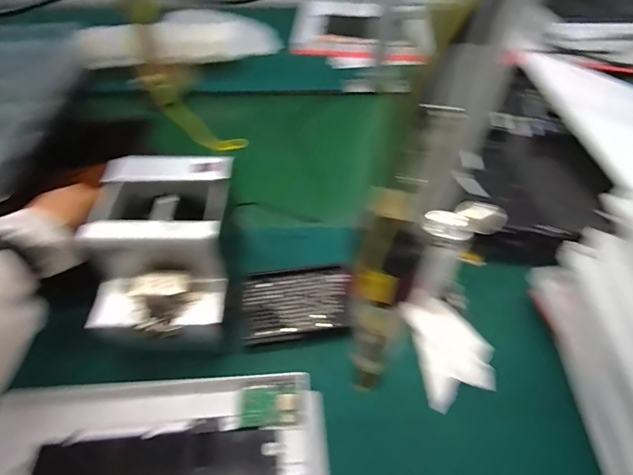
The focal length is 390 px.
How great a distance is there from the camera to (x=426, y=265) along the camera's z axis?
0.439m

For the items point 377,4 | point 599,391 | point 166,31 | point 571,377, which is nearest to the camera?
point 599,391

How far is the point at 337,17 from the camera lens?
81.5cm

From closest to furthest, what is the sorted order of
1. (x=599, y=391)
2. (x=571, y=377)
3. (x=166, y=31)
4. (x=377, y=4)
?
(x=599, y=391) → (x=571, y=377) → (x=377, y=4) → (x=166, y=31)

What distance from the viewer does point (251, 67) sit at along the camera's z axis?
85.5cm

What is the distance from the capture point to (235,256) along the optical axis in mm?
518

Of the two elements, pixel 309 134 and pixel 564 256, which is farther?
pixel 309 134

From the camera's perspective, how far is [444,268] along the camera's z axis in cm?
44.4

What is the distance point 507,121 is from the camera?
28.10 inches

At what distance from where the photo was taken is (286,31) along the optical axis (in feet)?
3.377

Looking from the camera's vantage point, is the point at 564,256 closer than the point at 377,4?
Yes

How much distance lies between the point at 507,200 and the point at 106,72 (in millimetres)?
825

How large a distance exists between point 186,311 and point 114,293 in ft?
0.274

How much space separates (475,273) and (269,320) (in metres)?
0.269

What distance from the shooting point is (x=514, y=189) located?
1.982 ft

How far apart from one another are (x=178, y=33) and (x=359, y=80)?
0.437 meters

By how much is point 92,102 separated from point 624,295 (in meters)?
0.876

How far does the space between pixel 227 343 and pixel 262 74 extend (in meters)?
0.610

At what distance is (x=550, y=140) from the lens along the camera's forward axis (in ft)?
2.200

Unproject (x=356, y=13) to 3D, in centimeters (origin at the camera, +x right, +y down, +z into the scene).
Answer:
(8.2, -46.2, 80.3)

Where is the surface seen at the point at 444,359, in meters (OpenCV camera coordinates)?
(0.145, 0.137, 0.439)

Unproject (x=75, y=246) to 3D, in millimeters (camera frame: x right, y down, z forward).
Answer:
(-245, 9, 396)

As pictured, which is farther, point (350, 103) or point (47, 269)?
point (350, 103)
